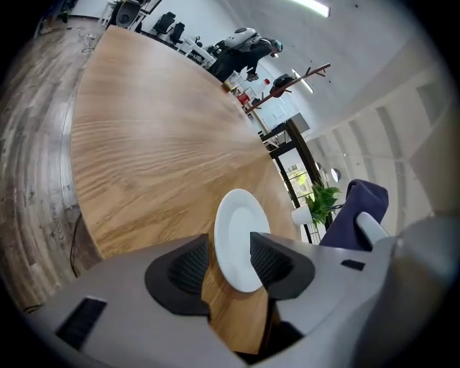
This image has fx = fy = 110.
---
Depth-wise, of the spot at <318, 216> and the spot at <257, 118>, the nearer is the spot at <318, 216>.
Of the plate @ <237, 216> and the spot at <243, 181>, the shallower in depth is the plate @ <237, 216>.
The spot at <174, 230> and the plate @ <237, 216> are eighty-nine millimetres apart.
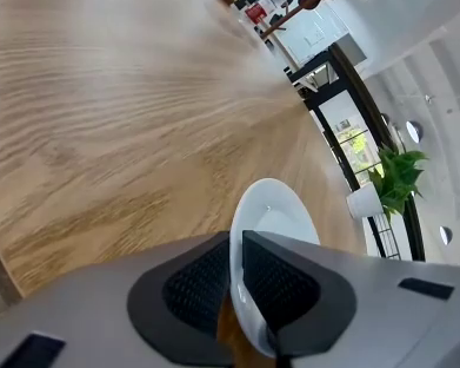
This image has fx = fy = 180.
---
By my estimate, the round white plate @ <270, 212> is one hundred sixty-six millimetres from the camera.
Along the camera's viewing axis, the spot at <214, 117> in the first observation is two hundred forty-seven millimetres out.
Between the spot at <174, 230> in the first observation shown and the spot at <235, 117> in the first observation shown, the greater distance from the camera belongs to the spot at <235, 117> in the first observation shown.
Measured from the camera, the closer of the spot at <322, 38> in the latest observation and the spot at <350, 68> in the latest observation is the spot at <350, 68> in the latest observation.
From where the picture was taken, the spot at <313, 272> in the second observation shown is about sixty-five millimetres away.
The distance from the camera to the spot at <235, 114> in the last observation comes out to one hundred eighty-seven millimetres.
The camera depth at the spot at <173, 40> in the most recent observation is one hundred forty-six millimetres.
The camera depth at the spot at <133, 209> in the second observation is eighty-four millimetres.
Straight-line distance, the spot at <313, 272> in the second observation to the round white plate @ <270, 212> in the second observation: one hundred one millimetres.
